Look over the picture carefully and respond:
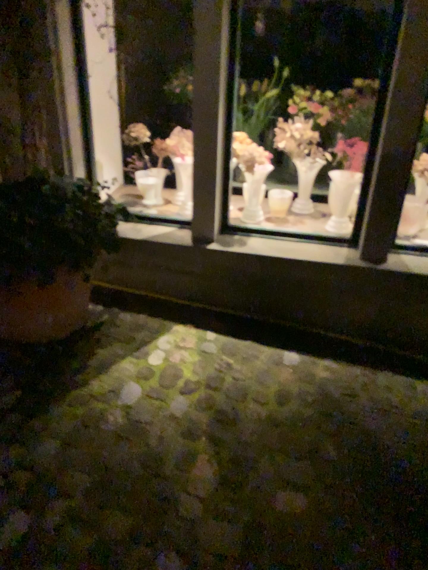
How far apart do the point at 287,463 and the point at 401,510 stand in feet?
1.27

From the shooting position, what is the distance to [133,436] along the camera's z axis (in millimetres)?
1675

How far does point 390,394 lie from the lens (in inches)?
78.9

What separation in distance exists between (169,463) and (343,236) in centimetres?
142

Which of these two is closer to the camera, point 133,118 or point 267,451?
point 267,451

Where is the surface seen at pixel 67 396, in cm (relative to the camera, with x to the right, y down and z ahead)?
(-57, 46, 182)

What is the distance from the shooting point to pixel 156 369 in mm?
1995

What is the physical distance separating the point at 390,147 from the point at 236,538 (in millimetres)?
1626

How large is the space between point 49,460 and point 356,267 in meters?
1.51

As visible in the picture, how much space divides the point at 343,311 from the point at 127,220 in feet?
3.74

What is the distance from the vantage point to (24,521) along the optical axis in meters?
1.35

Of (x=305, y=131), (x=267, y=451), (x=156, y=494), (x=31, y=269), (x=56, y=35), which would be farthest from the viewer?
(x=305, y=131)

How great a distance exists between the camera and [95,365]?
1986 mm

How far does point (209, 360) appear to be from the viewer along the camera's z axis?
6.86 ft

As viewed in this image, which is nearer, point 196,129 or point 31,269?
point 31,269

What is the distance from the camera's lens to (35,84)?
86.0 inches

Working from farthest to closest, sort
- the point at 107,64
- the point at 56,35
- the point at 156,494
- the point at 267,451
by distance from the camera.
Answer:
the point at 107,64 → the point at 56,35 → the point at 267,451 → the point at 156,494

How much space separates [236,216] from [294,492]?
1.35 m

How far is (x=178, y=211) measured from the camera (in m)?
2.91

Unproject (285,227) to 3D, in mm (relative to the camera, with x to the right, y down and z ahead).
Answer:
(383, -274, 2469)

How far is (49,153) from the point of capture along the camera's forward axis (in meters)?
2.31

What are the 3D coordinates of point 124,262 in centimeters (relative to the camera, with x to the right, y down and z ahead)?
(-47, -9, 247)

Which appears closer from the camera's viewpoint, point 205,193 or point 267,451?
point 267,451
